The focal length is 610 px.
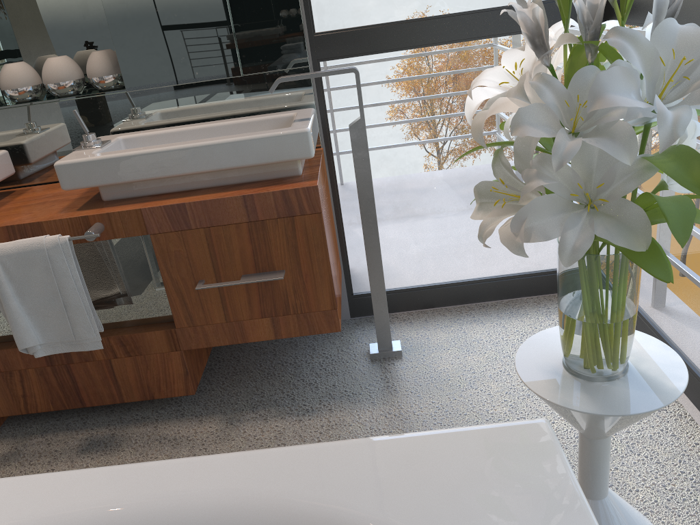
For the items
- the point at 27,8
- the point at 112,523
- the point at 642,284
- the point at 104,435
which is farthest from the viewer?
the point at 642,284

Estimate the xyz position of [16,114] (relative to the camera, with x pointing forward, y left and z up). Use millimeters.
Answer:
(2082, 1147, 487)

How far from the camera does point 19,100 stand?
82.8 inches

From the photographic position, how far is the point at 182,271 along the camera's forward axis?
181 cm

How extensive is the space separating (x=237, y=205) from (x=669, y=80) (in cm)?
118

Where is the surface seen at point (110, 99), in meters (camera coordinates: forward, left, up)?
(2.06, 0.82, 0.53)

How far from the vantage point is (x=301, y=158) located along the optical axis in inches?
68.5

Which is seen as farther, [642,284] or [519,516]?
[642,284]

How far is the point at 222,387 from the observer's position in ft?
6.89

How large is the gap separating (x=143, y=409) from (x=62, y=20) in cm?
140

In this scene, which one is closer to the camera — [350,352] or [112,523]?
[112,523]

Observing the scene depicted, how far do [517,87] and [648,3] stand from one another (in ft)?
3.59

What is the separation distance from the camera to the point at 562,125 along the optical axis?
976mm

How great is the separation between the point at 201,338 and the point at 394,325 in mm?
768

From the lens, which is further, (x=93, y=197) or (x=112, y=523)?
(x=93, y=197)

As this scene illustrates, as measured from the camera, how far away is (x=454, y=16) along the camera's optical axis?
199 centimetres

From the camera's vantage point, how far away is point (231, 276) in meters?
1.82

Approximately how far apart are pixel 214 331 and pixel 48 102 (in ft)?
3.23

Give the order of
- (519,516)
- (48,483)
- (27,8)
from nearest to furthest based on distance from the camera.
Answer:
(519,516)
(48,483)
(27,8)

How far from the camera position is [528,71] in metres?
0.91

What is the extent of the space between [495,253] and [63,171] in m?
5.83

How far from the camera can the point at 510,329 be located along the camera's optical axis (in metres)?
2.20

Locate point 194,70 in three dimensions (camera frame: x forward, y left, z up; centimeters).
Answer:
(201, 52, 62)
